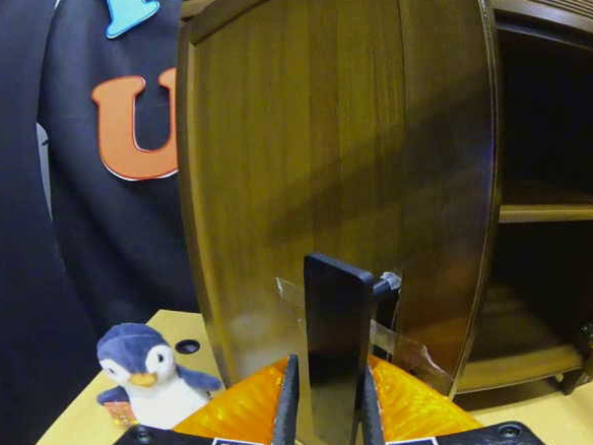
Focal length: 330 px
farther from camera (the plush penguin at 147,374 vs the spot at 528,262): spot at 528,262
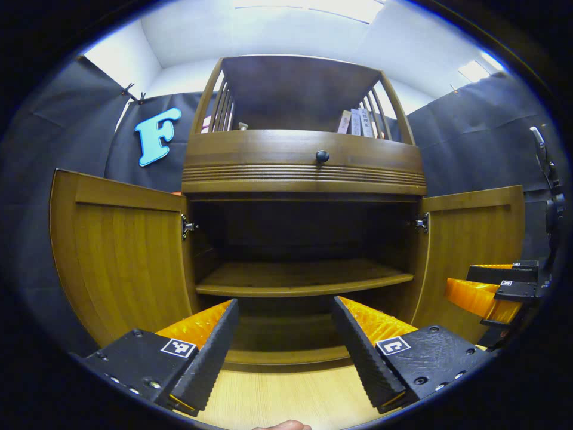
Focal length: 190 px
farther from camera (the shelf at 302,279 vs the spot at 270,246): spot at 270,246
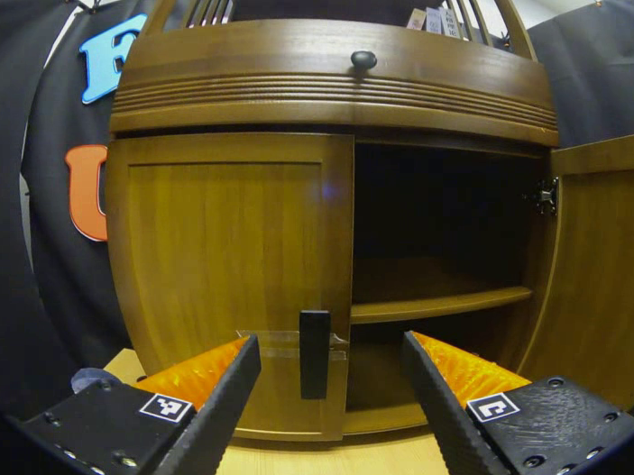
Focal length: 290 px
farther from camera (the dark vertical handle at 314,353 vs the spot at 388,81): dark vertical handle at 314,353
